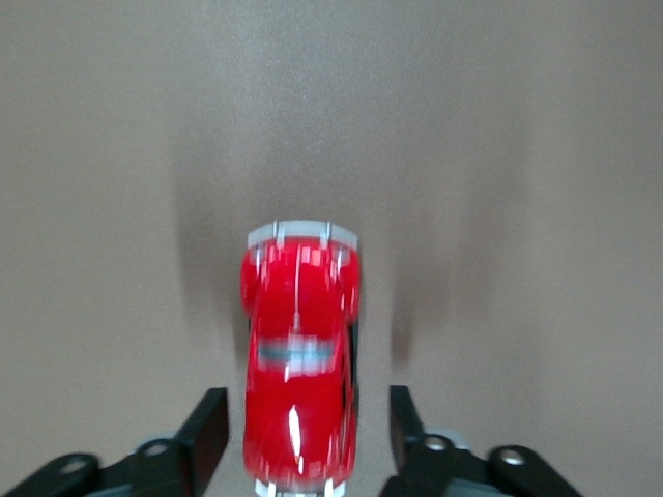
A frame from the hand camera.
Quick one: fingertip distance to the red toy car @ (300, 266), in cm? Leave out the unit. 6.3
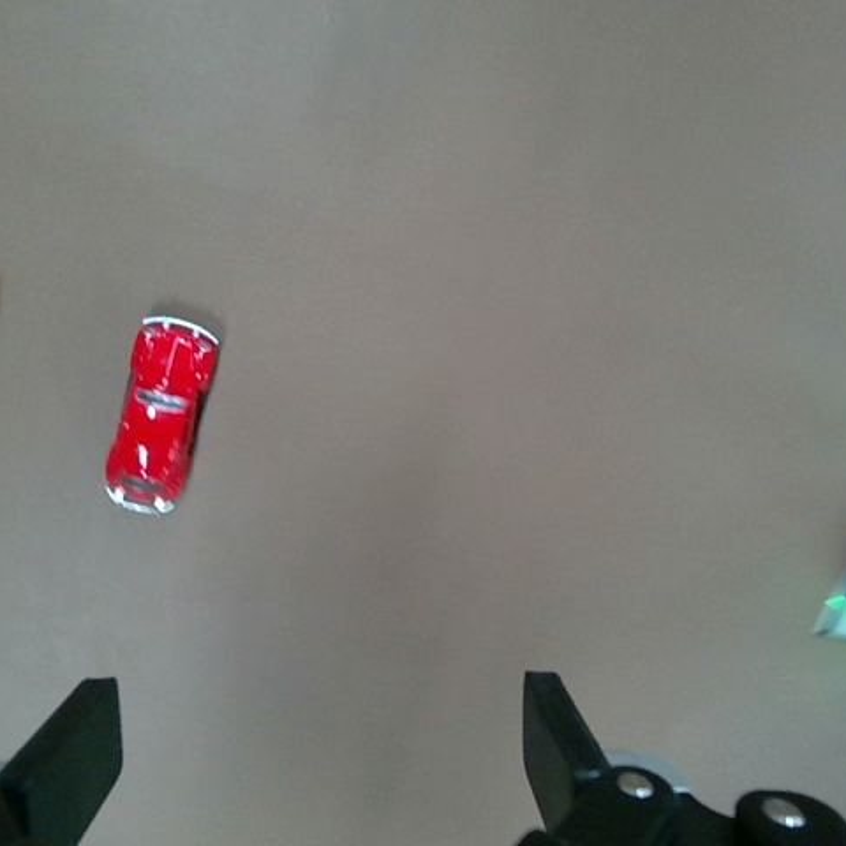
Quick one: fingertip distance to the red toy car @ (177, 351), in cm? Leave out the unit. 26.4
